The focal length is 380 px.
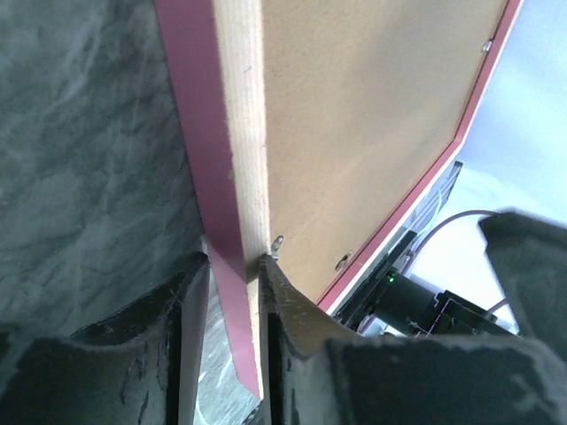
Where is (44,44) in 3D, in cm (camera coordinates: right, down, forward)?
(-4.6, -3.3, 7.0)

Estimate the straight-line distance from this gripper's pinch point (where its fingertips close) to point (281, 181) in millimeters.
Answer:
40

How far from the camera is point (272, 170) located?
0.500 feet

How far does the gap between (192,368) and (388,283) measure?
1.324 feet

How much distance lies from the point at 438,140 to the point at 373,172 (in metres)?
0.154

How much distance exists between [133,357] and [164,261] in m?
0.081

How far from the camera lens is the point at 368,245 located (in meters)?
0.341

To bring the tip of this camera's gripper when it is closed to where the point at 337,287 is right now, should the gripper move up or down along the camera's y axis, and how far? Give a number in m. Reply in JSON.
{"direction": "down", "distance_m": 0.042}

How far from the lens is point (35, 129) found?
7.5 centimetres

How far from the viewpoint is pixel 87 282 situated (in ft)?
0.346

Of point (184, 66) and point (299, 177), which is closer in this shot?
point (184, 66)

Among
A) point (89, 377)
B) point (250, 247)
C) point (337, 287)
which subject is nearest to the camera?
point (89, 377)

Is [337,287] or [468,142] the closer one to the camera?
[337,287]

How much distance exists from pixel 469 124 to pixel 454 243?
0.374m

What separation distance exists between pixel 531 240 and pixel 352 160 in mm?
102

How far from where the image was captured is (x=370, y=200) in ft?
0.944

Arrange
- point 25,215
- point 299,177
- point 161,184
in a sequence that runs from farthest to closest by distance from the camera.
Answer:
point 299,177 → point 161,184 → point 25,215

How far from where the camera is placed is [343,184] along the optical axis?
0.732ft

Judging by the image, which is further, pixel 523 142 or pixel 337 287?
pixel 523 142

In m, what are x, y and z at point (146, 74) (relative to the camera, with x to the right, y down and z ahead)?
(-0.034, -0.034, 0.092)

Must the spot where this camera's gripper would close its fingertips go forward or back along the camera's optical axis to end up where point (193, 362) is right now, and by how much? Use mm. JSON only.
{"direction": "back", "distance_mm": 35}

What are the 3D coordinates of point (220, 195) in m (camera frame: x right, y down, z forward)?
(-0.020, -0.006, 0.121)

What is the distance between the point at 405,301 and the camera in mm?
465

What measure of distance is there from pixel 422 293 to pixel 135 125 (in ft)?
1.436

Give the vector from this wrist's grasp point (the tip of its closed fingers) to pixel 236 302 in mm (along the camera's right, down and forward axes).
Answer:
(0, 21, 20)

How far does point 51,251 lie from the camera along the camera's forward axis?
0.091 meters

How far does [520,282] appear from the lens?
134mm
